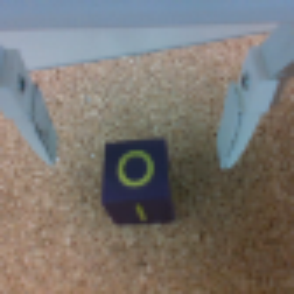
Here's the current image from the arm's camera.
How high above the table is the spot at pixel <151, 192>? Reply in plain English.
Measured up from the table, the spot at pixel <151, 192> is at 36 millimetres.
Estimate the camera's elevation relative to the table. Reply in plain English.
The camera is 198 millimetres above the table.
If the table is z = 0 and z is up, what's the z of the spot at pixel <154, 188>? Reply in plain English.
Relative to the table, the height of the spot at pixel <154, 188> is 36 millimetres.
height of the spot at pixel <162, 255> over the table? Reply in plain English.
Relative to the table, the height of the spot at pixel <162, 255> is 0 millimetres.
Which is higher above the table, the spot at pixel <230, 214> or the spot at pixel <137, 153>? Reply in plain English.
Of the spot at pixel <230, 214> and the spot at pixel <137, 153>, the spot at pixel <137, 153> is higher.
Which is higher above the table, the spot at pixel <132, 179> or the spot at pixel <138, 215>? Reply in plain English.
Of the spot at pixel <132, 179> and the spot at pixel <138, 215>, the spot at pixel <132, 179> is higher.
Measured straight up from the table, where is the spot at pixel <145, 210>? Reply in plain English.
The spot at pixel <145, 210> is 20 millimetres above the table.
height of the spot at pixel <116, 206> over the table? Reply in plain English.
The spot at pixel <116, 206> is 30 millimetres above the table.
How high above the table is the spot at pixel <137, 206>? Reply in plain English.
Relative to the table, the height of the spot at pixel <137, 206> is 28 millimetres.
